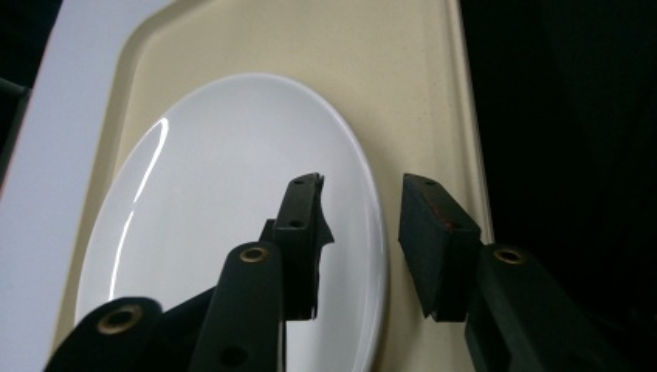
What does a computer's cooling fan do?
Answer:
It moves air through the machine to carry heat away from its parts.
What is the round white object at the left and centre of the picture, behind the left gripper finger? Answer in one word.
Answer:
Plate
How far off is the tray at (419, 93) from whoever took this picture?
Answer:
That's 14.5 centimetres.
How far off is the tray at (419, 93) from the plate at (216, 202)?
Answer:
I'd say 11.8 centimetres.
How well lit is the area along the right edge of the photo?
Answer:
It is very dark, with almost no detail visible there.
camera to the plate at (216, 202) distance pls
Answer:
It's about 18.4 centimetres away.
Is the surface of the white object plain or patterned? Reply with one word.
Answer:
Plain
